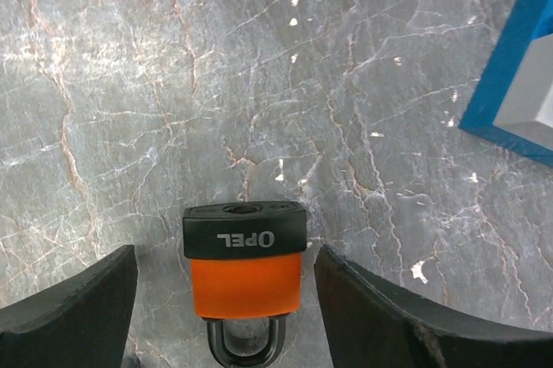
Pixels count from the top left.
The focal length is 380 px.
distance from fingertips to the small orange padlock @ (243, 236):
2.1 cm.
